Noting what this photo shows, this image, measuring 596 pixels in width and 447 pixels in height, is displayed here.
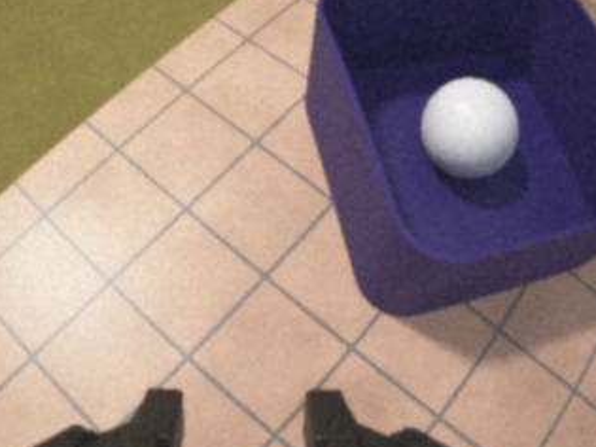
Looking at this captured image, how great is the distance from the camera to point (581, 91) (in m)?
0.306

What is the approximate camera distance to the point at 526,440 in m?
0.267

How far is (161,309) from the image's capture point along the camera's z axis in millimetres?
281

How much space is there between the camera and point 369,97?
1.127ft

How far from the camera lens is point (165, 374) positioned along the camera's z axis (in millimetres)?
268

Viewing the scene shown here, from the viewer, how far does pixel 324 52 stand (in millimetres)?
267

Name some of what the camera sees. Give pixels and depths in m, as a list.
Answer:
- ball (470, 127): 0.278 m
- bin (549, 173): 0.331 m

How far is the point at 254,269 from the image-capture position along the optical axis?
29.5 cm

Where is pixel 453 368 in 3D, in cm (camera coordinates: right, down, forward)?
(8.3, 7.7, 28.1)

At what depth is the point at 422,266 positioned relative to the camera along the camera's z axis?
0.223 m
